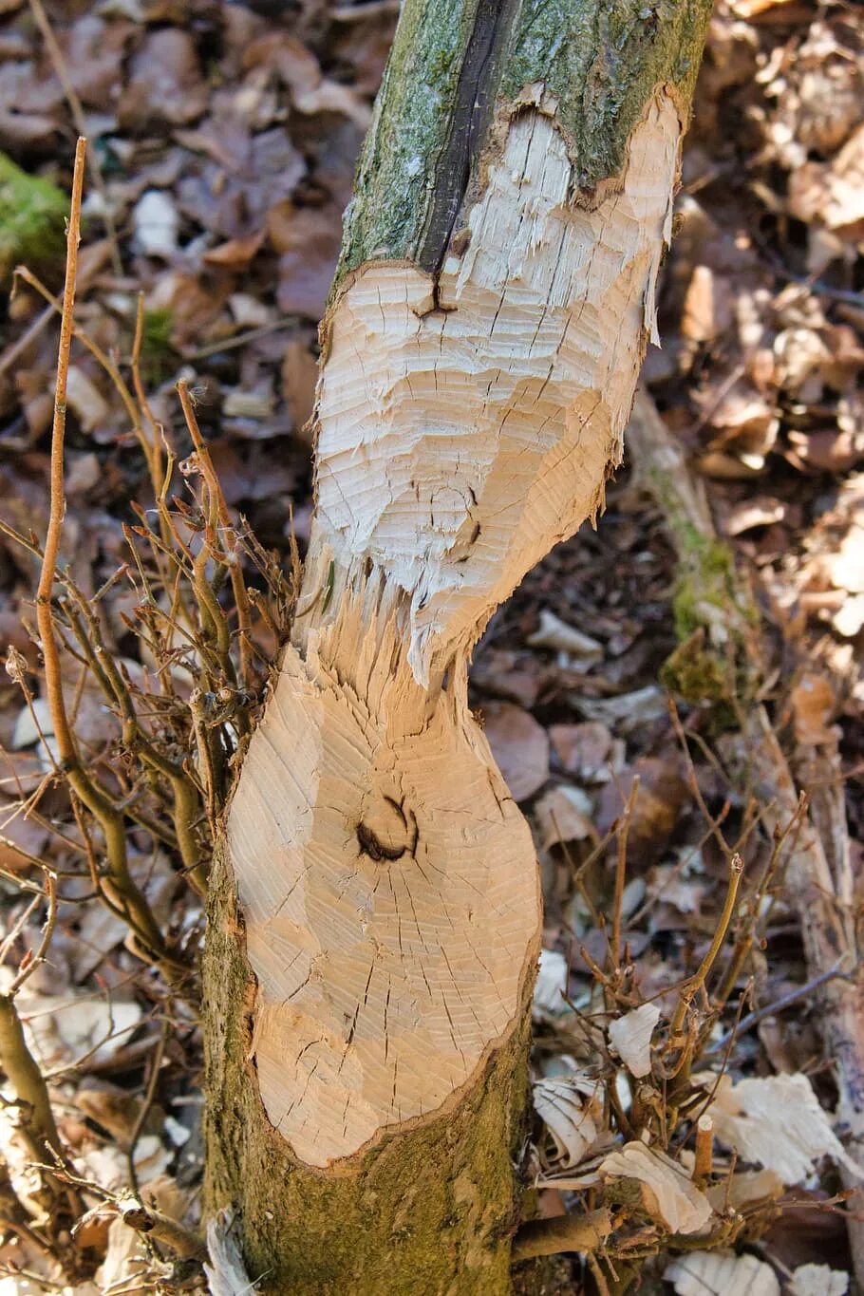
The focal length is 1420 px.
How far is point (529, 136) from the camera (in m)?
0.532
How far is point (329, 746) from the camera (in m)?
0.566
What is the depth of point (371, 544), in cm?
55.2
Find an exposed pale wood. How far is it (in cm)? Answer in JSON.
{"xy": [399, 614], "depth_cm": 55.3}
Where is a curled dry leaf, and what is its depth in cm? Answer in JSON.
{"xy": [661, 1188], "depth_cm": 60.2}
